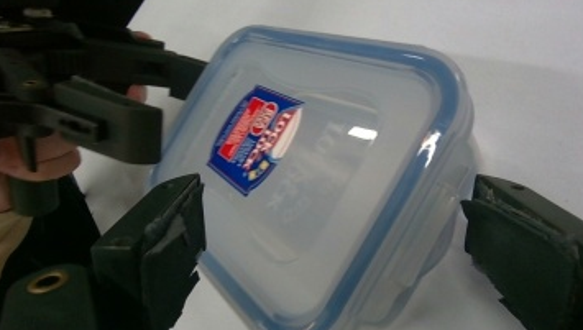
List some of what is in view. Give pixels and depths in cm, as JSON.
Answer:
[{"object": "container lid", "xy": [327, 176], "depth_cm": 10.2}]

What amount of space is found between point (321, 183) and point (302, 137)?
0.02 metres

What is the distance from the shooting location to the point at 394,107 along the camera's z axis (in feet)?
0.32

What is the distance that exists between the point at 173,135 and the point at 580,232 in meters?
0.15

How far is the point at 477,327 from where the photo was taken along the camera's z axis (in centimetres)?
10.8

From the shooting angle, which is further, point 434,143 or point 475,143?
point 475,143

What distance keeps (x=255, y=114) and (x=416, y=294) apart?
0.285 ft

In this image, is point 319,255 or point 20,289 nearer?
point 20,289

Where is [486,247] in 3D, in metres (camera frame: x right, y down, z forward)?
(0.047, 0.020, 0.084)

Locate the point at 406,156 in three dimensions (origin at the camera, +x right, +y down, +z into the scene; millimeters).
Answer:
(29, -2, 90)

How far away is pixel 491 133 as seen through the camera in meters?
0.13

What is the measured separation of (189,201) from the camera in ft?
0.28

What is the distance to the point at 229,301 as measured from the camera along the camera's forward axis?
0.11 meters

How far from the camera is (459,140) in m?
0.09

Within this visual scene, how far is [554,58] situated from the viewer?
12.5cm

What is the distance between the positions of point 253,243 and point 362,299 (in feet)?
0.12

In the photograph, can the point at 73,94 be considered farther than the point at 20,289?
Yes

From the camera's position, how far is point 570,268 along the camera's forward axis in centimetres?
6.1
